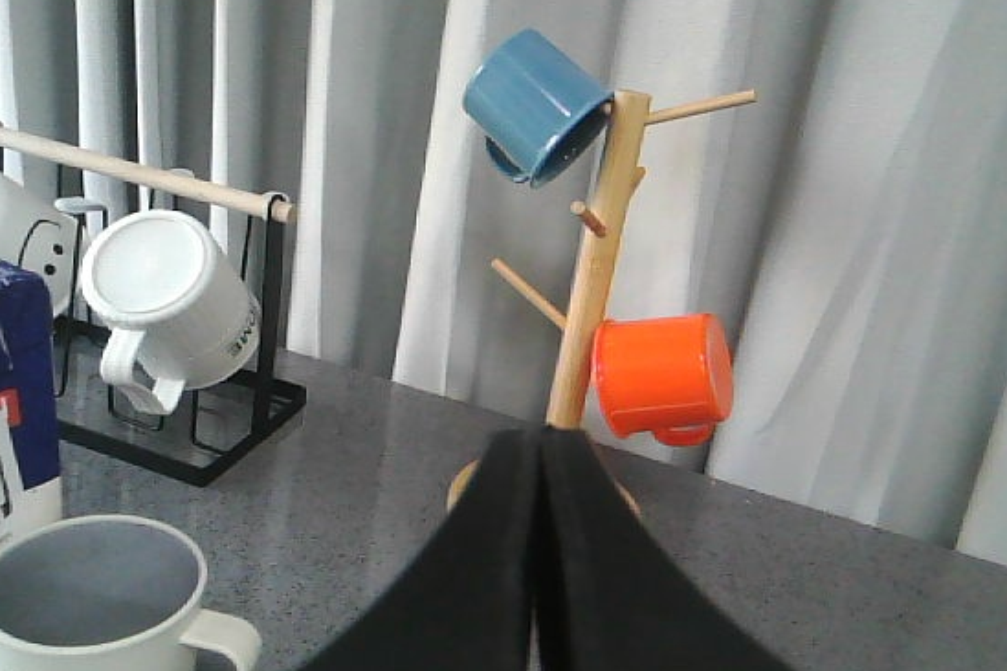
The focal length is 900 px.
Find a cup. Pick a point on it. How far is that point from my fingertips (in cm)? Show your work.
Where the fingertips would meet: pixel (557, 525), depth ~ 11.7 cm
Cup: pixel (180, 316), depth ~ 51.9 cm
Forward = object depth - fingertip depth = 51.9 - 11.7 = 40.2 cm
Right of the fingertips ~ -20.6 cm
Down from the fingertips ~ -1.0 cm
Straight-line distance = sqrt(forward**2 + right**2 + down**2) = sqrt(40.2**2 + (-20.6)**2 + (-1.0)**2) = 45.2 cm
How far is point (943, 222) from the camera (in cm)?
60.1
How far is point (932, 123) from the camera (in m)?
0.579
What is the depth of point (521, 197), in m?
0.719
